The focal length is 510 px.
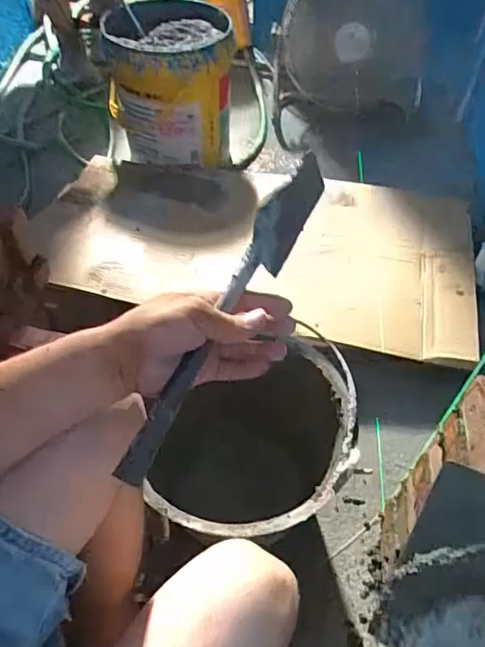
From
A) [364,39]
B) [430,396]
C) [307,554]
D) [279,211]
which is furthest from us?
[364,39]

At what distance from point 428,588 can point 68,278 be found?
33.11 inches

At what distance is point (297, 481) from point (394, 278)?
0.479 metres

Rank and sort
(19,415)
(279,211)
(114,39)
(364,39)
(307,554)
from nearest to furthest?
(19,415)
(279,211)
(307,554)
(114,39)
(364,39)

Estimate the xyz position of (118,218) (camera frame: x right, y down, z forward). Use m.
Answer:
(-0.276, -0.235, 1.180)

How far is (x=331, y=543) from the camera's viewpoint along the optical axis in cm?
81.7

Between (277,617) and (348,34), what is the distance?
1446 mm

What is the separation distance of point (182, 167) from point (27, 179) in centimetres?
47.5

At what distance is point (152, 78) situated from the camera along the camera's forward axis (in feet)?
3.860

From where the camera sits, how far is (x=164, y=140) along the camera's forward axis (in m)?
1.287

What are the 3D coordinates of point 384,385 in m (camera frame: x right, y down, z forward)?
(0.267, 0.118, 0.955)

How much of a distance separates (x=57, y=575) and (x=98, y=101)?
59.93 inches

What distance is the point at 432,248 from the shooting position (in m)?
1.165

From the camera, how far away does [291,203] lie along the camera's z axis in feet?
1.555

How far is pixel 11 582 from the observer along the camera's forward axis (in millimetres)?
401

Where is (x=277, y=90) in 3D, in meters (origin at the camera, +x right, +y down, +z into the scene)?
(0.117, -0.760, 1.718)

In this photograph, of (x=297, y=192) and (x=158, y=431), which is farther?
(x=297, y=192)

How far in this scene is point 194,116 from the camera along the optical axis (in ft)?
3.959

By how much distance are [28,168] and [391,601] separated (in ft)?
4.726

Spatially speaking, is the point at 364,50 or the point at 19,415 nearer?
the point at 19,415

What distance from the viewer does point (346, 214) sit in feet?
4.047

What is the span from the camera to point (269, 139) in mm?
1536
